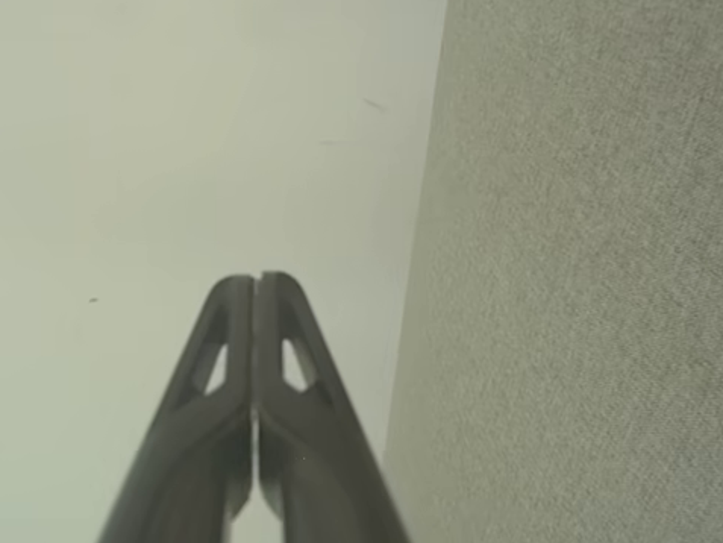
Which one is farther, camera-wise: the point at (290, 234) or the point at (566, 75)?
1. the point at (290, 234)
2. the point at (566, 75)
1.
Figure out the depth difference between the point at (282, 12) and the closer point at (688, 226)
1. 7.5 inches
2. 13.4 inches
2.
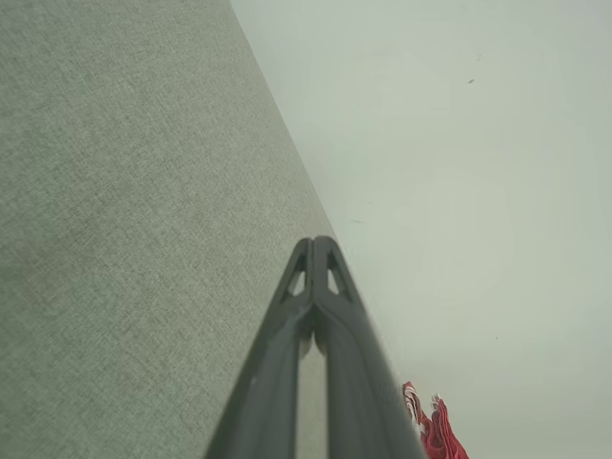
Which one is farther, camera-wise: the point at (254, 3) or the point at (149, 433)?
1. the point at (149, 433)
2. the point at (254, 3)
2.
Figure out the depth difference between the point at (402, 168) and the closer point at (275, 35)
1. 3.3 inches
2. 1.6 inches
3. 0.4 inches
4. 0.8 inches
1.
